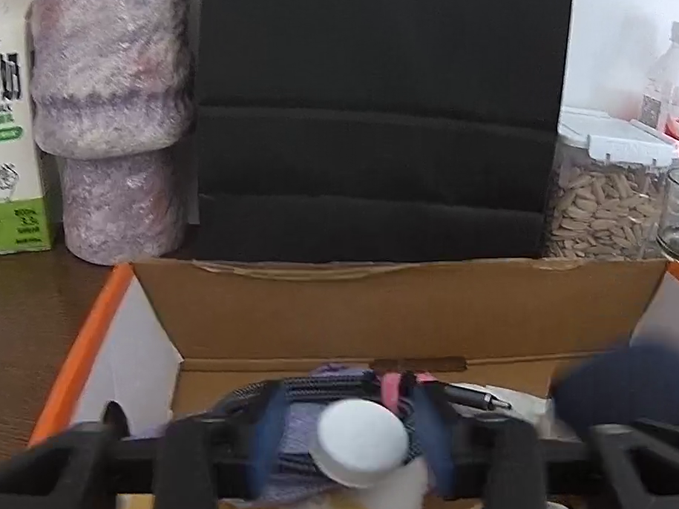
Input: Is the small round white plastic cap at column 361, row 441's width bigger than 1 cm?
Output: Yes
